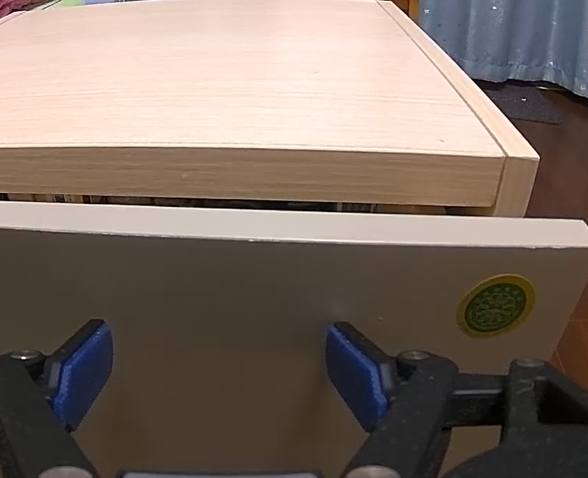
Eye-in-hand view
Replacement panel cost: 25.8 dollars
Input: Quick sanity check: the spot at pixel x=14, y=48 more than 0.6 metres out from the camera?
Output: no
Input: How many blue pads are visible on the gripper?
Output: Two
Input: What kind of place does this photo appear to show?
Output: It appears to be an indoor room with a pale wooden piece of furniture and a dark reddish-brown floor.
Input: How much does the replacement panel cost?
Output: The replacement panel costs 25.8 dollars.
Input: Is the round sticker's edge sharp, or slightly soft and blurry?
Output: Slightly soft and blurry
